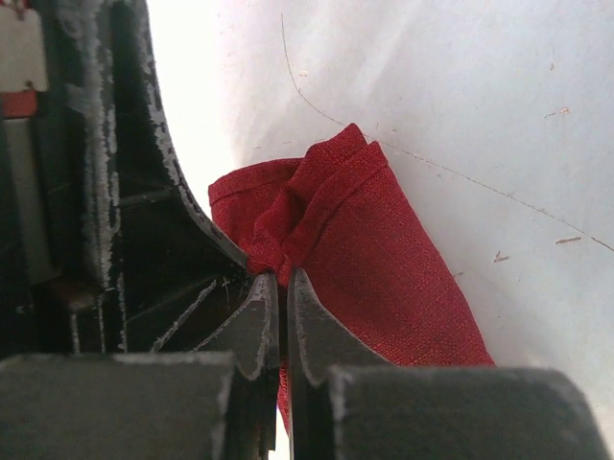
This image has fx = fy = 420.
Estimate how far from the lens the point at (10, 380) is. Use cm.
3.1 cm.
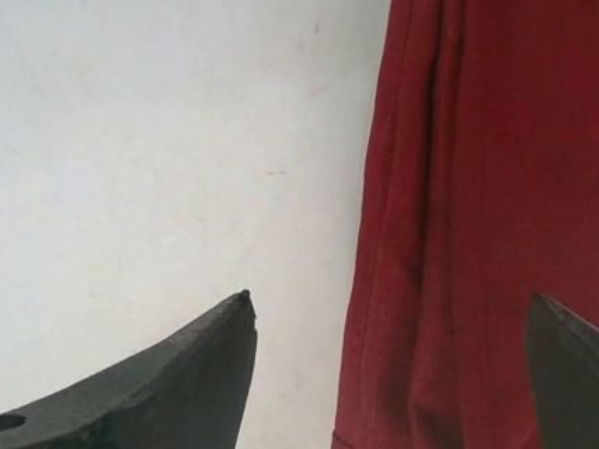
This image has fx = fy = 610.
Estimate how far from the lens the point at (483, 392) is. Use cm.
18.6 cm.
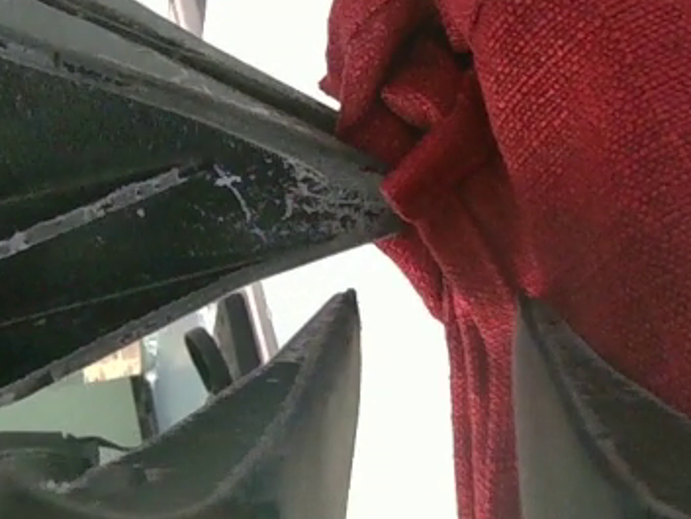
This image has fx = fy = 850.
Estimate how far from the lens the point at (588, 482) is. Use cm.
7.3 cm.
